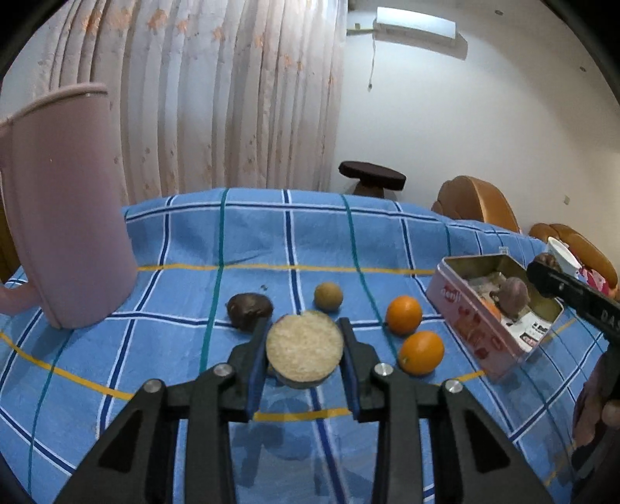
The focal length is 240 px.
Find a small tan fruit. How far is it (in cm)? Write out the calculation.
Position in the image: (328, 296)
Edge pixels: (314, 298), (343, 298)
Apparent span = 343 - 314 = 29 px
True span ~ 2.7 cm
Depth = focal length * true span / apparent span = 240 * 2.7 / 29 = 22.3 cm
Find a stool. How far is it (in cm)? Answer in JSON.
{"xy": [371, 180], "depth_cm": 182.9}
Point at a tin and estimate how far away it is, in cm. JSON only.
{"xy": [476, 333], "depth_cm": 18.1}
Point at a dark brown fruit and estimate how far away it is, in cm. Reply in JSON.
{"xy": [250, 310], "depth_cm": 18.0}
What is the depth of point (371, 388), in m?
0.071
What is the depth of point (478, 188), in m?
1.099
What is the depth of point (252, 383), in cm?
7.3
